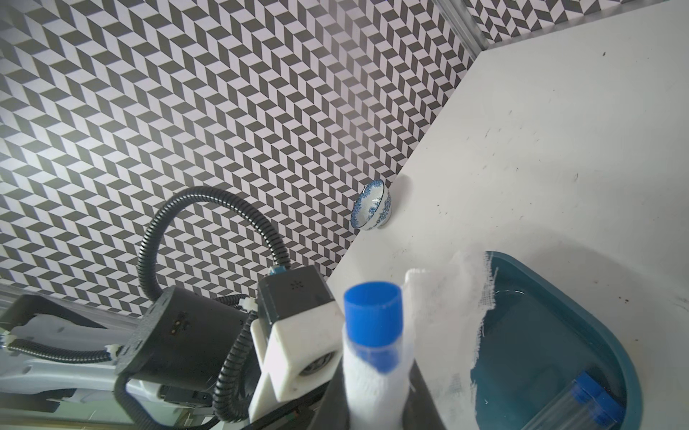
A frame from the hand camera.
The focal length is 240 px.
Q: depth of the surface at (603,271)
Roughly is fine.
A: Approx. 22 cm
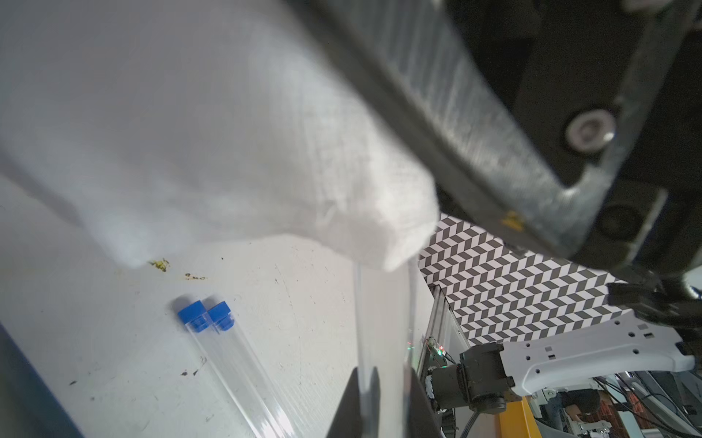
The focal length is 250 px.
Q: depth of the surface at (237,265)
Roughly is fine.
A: Approx. 24 cm
